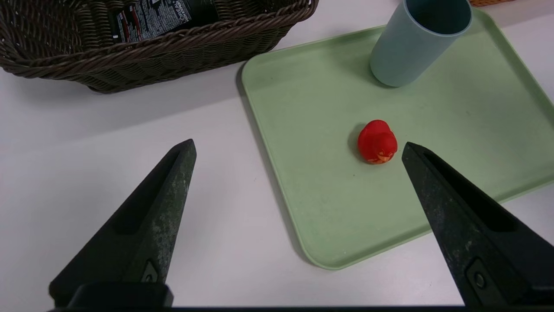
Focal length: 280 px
> How much distance separates the camera from the toy @ x=378, y=142? Round it. Answer in a sentence.
The z-distance from the camera to the toy @ x=378, y=142 is 30 cm.
> is the toy @ x=378, y=142 over 2 cm wide
Reply YES or NO.
YES.
> Please tell me the depth of the cup @ x=417, y=41 as seen from the camera. Round it. Answer in a sentence.
The camera is separated from the cup @ x=417, y=41 by 28 cm.
